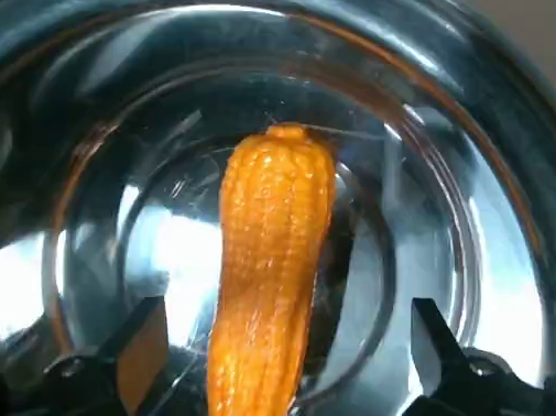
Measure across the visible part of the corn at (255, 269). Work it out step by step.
Real span ≈ 4.0 cm
Edges: (222, 267), (317, 275)
Span in the image = √((317 − 222)² + (275 − 267)²) = 95 px
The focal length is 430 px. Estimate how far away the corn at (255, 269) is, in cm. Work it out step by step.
Distance from the camera = focal length × real span ÷ span in the image = 430 × 4.0 ÷ 95 = 18.1 cm
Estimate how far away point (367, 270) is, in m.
0.220
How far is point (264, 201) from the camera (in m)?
0.174
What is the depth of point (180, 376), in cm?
21.7
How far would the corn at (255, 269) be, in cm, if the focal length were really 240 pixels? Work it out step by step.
Distance from the camera = focal length × real span ÷ span in the image = 240 × 4.0 ÷ 95 = 10.1 cm
